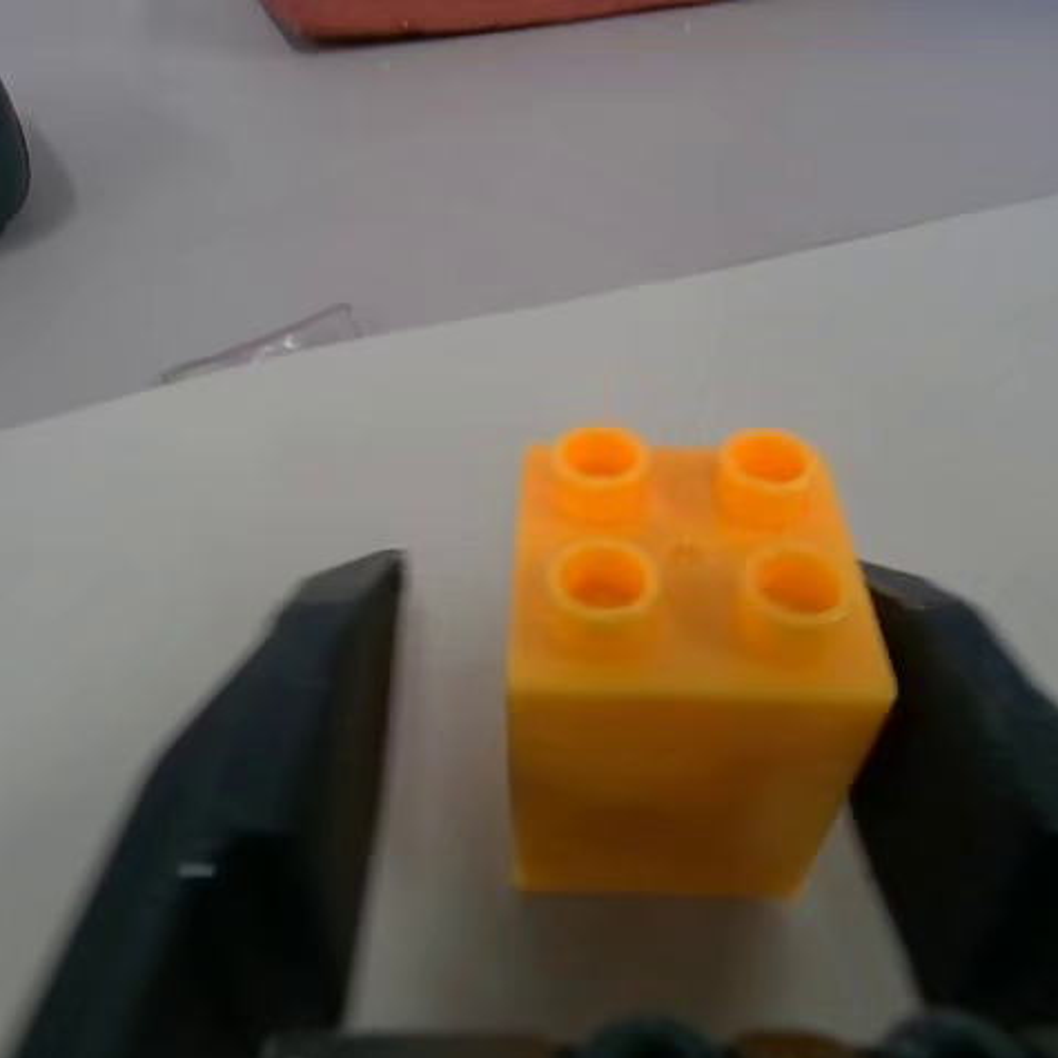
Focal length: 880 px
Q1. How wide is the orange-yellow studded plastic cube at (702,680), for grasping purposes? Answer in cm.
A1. 3.2 centimeters

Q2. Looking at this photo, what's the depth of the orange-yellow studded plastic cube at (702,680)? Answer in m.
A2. 0.071 meters

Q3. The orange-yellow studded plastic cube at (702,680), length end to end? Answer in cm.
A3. 4.6 centimeters

